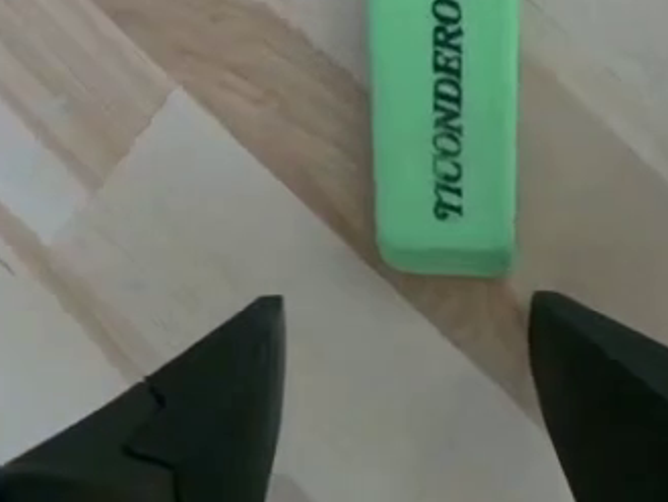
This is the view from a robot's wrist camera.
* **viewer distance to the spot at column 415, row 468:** 0.12 m.
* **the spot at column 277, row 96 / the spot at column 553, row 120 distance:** 0.04 m.
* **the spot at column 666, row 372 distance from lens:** 0.08 m.
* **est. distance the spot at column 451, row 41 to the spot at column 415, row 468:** 0.08 m.
